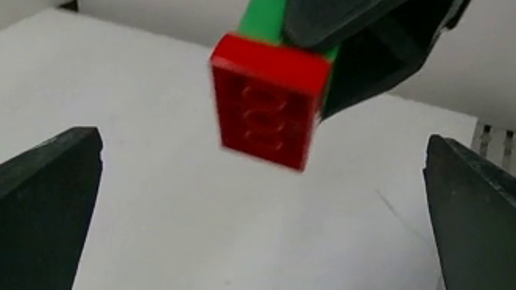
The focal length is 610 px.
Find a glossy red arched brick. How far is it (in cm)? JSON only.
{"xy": [272, 88], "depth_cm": 17.5}
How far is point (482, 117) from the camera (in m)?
0.868
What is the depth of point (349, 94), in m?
0.243
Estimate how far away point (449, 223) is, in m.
0.130
